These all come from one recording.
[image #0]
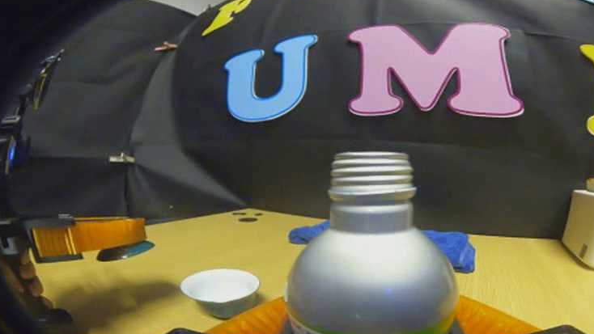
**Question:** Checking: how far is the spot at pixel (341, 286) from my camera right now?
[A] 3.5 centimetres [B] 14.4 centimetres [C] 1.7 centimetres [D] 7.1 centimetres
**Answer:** D

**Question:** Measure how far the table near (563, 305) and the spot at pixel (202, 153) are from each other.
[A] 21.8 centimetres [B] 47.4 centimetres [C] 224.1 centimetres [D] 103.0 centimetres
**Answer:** D

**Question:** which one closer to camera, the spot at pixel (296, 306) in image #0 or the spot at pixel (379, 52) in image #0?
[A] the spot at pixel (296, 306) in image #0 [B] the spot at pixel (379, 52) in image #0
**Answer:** A

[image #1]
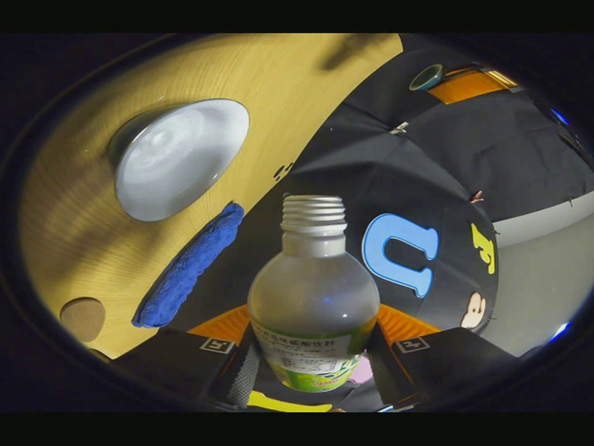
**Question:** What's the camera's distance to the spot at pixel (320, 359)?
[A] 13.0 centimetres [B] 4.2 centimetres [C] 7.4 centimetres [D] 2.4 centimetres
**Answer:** C

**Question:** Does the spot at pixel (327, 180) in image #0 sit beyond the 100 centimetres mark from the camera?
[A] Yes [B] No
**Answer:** B

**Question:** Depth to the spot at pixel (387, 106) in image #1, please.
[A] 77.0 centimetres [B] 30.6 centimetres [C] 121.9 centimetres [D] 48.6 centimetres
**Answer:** D

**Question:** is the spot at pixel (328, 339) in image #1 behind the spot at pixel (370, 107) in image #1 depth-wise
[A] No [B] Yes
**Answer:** A

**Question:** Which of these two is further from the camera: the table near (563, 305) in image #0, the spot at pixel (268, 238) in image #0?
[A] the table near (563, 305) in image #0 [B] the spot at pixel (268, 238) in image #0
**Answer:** B

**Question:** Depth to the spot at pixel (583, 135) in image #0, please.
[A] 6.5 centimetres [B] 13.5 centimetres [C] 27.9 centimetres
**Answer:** C

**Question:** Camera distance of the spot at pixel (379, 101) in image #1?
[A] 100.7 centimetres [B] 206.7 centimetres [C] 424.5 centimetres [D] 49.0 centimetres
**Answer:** D

